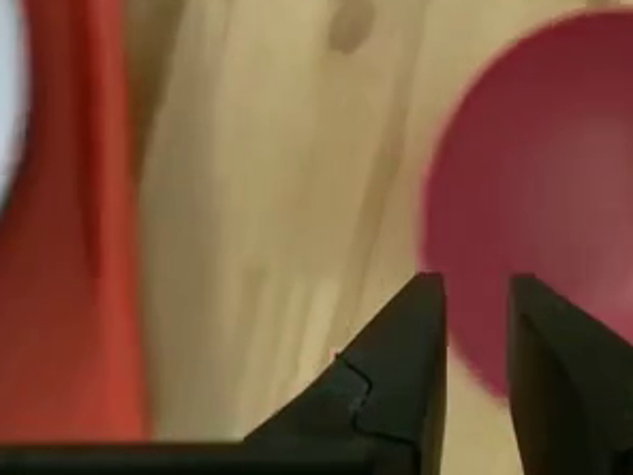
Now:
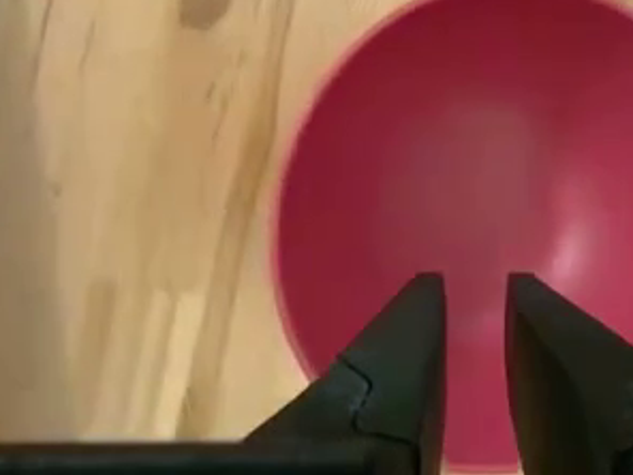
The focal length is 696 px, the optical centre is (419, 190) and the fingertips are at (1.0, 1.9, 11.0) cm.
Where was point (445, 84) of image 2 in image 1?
[556, 100]
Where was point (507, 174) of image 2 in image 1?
[608, 186]
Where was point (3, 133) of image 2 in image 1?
[182, 140]
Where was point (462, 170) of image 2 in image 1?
[569, 180]
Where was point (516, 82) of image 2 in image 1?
[618, 100]
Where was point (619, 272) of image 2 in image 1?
out of view
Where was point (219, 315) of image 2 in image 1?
[351, 299]
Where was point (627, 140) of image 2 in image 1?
out of view
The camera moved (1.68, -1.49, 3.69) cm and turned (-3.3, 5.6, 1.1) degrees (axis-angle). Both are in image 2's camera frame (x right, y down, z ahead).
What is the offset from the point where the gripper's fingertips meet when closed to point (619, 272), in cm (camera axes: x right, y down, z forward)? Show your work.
In image 1: out of view, so can't triangulate
Estimated depth ≈ 25.9 cm
Right of the camera = (x - centre x) · depth / focal length = (619 - 419) · 25.9 / 696 = 7.4 cm
Down from the camera = (y - centre y) · depth / focal length = (272 - 190) · 25.9 / 696 = 3.1 cm
Offset = (right, down, depth) - fingertips = (7.4, 3.1, 25.9) - (1.0, 1.9, 11.0) = (6.4, 1.2, 14.9) cm
Would the fingertips close on that exact spot? no
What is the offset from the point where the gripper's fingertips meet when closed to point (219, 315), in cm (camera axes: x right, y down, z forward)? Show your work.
In image 1: (351, 299)
Lens distortion: small
Without the rotation = (351, 299) rotated by (3.3, -5.6, -1.1) degrees = (284, 261)
Shift in x = 284 - 219 = 65 px
Pixels from centre = 284 - 419 = -135 px
Depth = (focal length · move right - pixels from centre · move ahead) / shift = (696 · 1.68 - (-135) · 3.69) / 65 = (1169.28 - (-498.15)) / 65 = 1667.43 / 65 = 25.7 cm
Right of the camera = (x - centre x) · depth / focal length = (219 - 419) · 25.7 / 696 = -7.4 cm
Down from the camera = (y - centre y) · depth / focal length = (315 - 190) · 25.7 / 696 = 4.6 cm
Offset = (right, down, depth) - fingertips = (-7.4, 4.6, 25.7) - (1.0, 1.9, 11.0) = (-8.4, 2.7, 14.7) cm
Would the fingertips close on that exact spot? no
